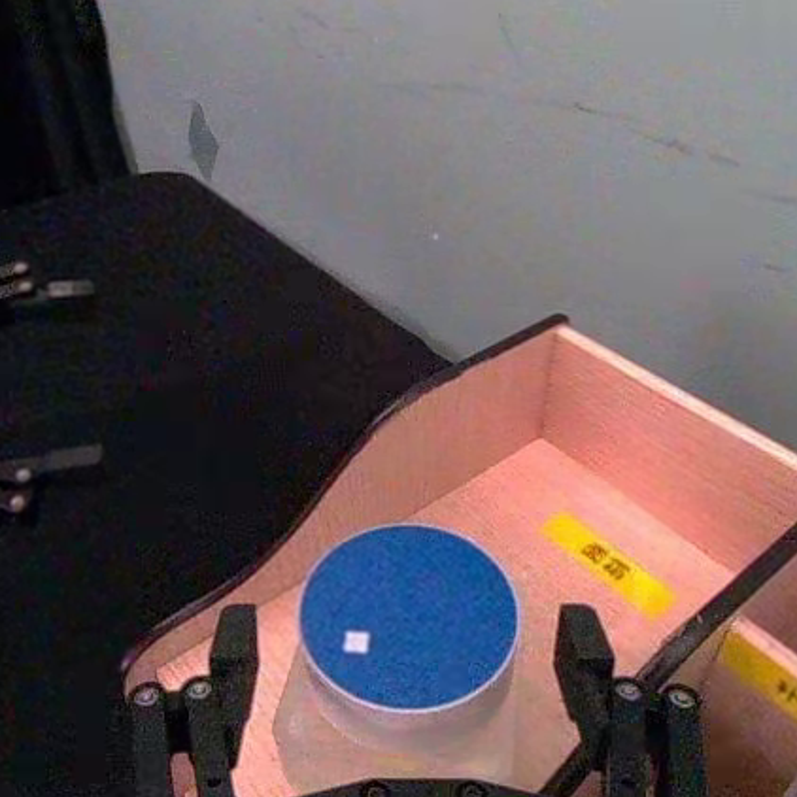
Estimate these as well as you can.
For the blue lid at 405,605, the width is 4.9 cm.
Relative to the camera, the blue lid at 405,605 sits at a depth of 17.0 cm.
